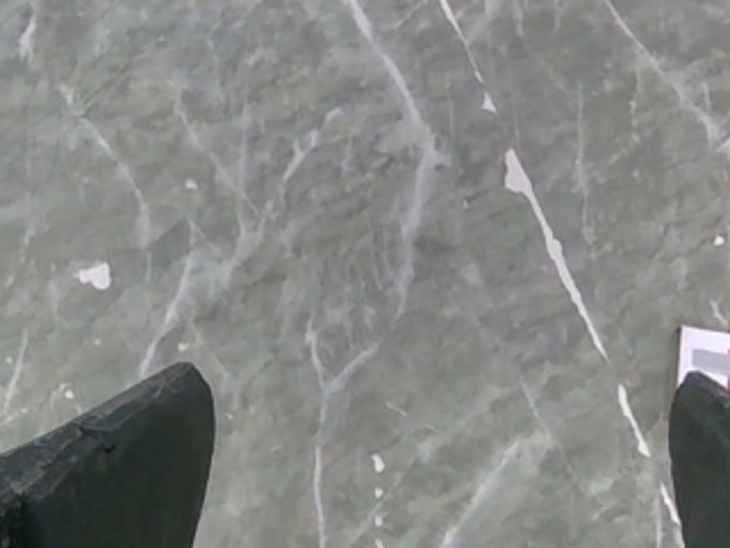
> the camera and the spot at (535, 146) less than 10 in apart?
no
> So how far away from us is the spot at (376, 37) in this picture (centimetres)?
45 cm
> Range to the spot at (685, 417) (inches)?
5 in
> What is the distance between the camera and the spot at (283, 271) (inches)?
16 in
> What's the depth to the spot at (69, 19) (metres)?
0.45 m
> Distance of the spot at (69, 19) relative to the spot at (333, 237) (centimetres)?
16 cm
